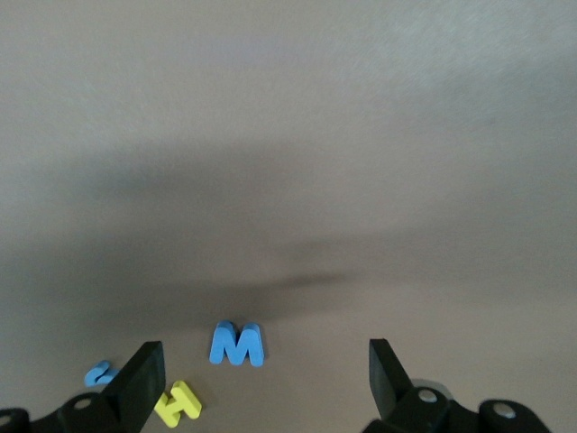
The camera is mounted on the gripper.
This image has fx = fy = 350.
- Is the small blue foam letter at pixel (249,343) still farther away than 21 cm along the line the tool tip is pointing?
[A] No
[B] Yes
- A
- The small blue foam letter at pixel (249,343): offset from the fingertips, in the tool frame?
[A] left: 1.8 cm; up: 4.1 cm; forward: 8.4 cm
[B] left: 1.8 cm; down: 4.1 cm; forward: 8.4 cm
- B
